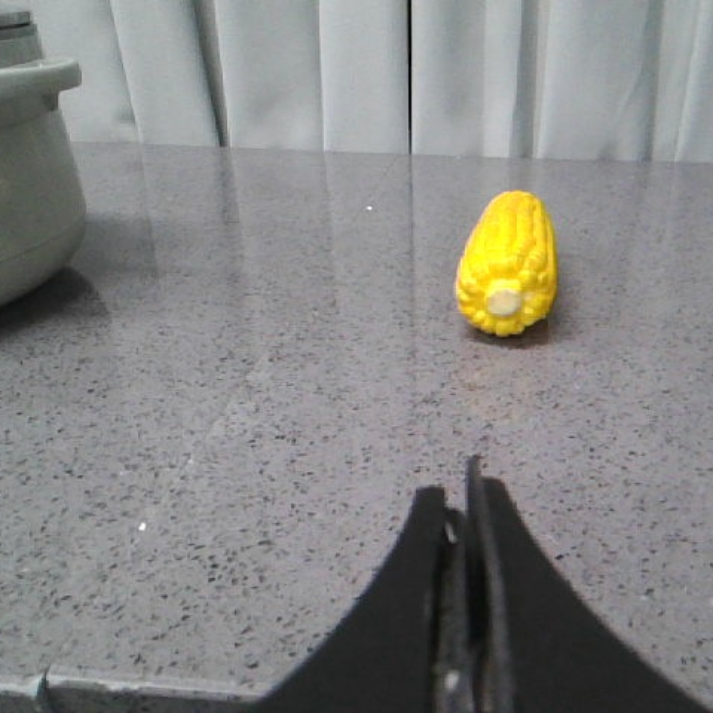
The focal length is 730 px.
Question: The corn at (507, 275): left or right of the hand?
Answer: right

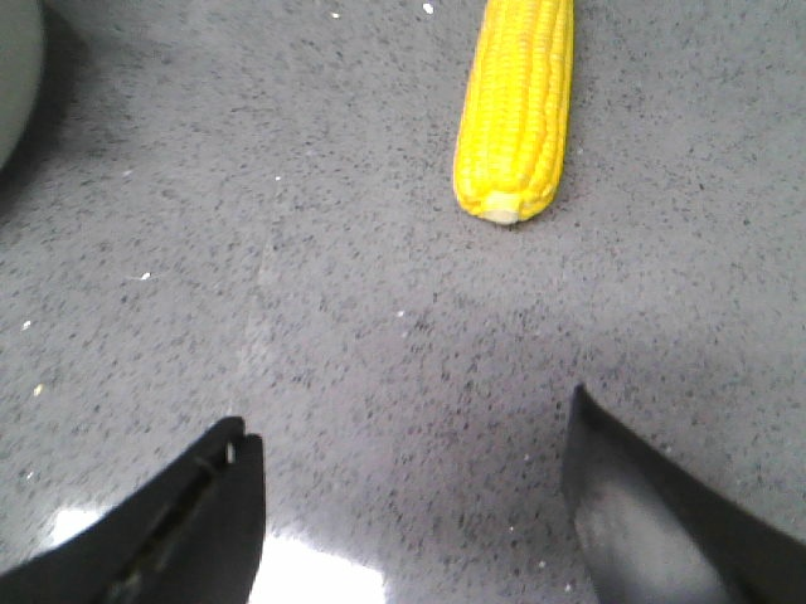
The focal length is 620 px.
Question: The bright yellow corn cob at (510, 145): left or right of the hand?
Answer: right

